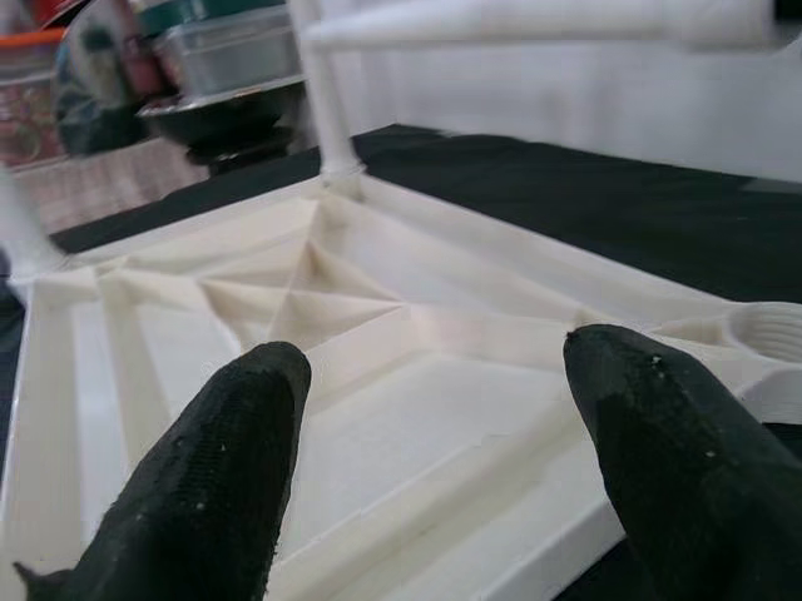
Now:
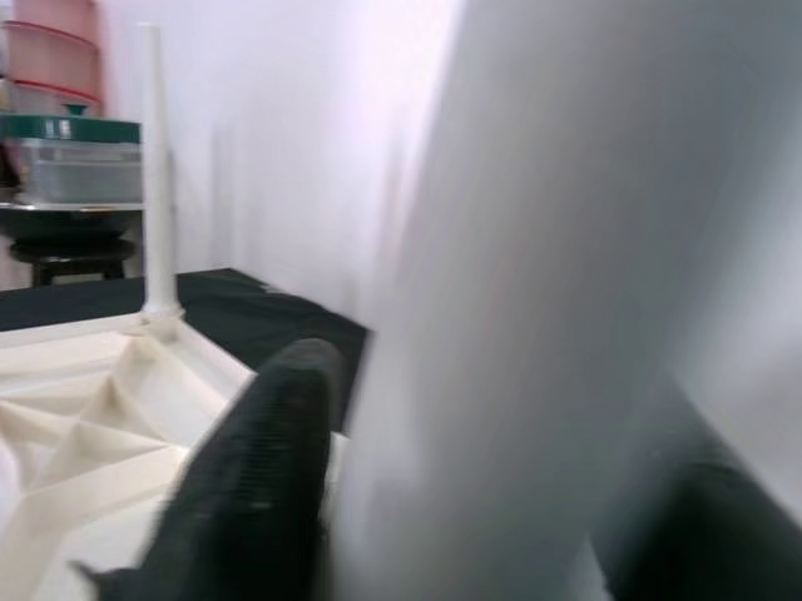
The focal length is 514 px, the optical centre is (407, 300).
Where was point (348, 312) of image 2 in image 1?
[554, 138]
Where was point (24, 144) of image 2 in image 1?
[168, 37]
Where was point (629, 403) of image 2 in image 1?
out of view
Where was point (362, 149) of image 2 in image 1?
out of view
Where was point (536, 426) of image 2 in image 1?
out of view
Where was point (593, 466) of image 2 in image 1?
out of view
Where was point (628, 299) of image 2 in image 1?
out of view
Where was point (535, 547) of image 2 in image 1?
out of view
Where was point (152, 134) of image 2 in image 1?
out of view
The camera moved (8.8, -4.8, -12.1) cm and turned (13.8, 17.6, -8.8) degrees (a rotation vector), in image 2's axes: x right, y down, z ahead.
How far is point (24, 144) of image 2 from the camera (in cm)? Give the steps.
Same point in image 1: (168, 37)
Lens distortion: small
Corrected for the turn = (168, 37) rotated by (-13.8, -17.6, 8.8) degrees = (20, 96)
Shift in y = 96 − 144 = -48 px
Pixels from centre = 96 − 300 = -204 px
Depth = (focal length × move down − pixels from centre × move ahead) ÷ shift = (514 × (-4.8) − (-204) × (-12.1)) ÷ (-48) = (-2467.2 − 2468.4) ÷ (-48) = -4935.6 ÷ (-48) = 102.8 cm
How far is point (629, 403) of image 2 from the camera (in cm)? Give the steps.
Same point in image 1: out of view, so can't triangulate
Depth ≈ 8.5 cm
